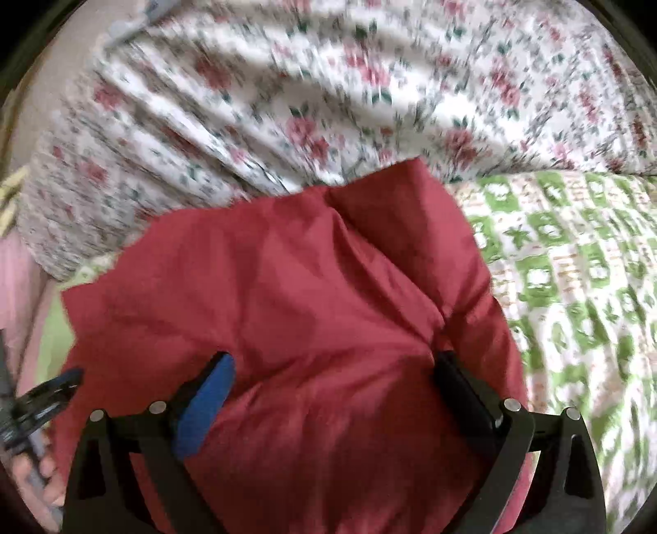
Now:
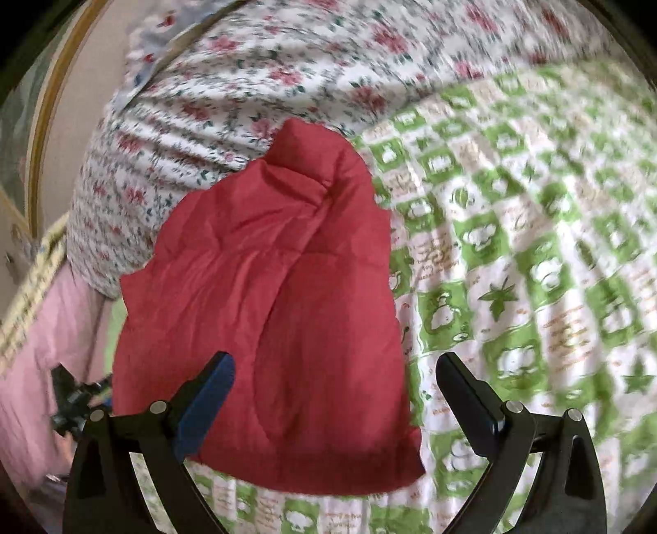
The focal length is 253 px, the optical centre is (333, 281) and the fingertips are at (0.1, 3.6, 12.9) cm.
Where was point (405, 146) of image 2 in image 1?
[498, 234]
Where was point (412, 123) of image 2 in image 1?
[504, 201]
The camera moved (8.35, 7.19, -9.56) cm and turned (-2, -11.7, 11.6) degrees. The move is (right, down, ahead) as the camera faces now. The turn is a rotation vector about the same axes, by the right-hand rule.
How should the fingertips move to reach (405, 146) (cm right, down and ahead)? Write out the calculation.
Match in image 1: (498, 234)
Lens distortion: too large to triangulate
Estimated depth ~ 24.3 cm
Right of the camera ~ 8.0 cm
Down from the camera ~ -15.0 cm
From the fingertips = (right, down, depth) - fingertips = (8.0, -15.0, 24.3) - (0.1, 3.6, 12.9) = (7.9, -18.6, 11.4) cm
Between the fingers? no
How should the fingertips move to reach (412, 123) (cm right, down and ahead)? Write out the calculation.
Match in image 1: (504, 201)
Lens distortion: too large to triangulate
Estimated depth ~ 24.7 cm
Right of the camera ~ 9.4 cm
Down from the camera ~ -18.8 cm
From the fingertips = (right, down, depth) - fingertips = (9.4, -18.8, 24.7) - (0.1, 3.6, 12.9) = (9.3, -22.4, 11.8) cm
Between the fingers? no
